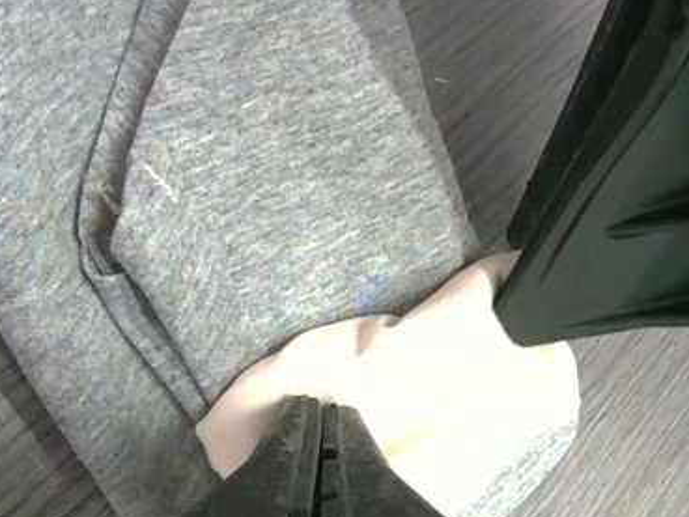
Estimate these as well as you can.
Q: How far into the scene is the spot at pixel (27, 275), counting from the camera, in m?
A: 0.125
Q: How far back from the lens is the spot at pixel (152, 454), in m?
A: 0.135
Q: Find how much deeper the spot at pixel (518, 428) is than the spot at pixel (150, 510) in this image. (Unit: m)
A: 0.025
